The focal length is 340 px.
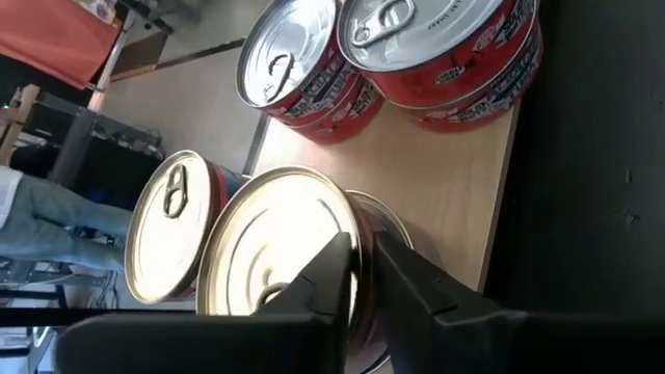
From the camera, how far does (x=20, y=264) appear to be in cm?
224.4

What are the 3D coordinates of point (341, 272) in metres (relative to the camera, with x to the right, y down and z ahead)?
(0.001, 0.018, 0.075)

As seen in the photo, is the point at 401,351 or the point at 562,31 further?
the point at 562,31

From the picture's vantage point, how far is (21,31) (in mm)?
3170

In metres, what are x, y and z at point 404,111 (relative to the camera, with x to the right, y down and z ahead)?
(0.038, -0.043, 0.185)

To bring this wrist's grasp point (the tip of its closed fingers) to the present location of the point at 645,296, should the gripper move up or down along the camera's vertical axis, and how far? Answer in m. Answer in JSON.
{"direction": "down", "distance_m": 0.030}

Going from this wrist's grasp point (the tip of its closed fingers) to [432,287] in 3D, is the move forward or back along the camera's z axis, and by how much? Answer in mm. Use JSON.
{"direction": "back", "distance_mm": 41}

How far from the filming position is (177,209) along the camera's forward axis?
0.190 meters

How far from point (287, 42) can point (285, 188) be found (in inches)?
4.57

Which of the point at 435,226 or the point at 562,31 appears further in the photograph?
the point at 562,31

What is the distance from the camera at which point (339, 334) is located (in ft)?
0.212

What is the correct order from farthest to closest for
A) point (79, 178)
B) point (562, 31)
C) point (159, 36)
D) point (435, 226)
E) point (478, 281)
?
point (159, 36)
point (79, 178)
point (562, 31)
point (435, 226)
point (478, 281)

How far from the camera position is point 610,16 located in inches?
7.86

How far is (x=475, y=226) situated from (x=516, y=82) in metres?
0.073

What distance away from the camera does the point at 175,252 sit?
0.181 m

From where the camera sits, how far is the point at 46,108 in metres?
2.184

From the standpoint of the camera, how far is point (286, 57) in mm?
207

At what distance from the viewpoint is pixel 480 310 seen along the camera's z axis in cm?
6.0

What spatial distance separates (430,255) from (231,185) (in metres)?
0.115

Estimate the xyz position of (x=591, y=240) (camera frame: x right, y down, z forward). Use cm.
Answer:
(13.4, 2.6, 17.4)

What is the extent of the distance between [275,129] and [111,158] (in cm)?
247.0

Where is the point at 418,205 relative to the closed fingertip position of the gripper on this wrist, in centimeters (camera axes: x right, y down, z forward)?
(3.7, -1.1, 8.1)

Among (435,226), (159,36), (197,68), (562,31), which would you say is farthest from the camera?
(159,36)

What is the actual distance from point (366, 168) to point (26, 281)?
10.074ft

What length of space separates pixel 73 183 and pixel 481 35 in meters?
2.607

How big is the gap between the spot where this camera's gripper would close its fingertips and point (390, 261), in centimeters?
2.5

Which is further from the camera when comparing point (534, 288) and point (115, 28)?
point (115, 28)
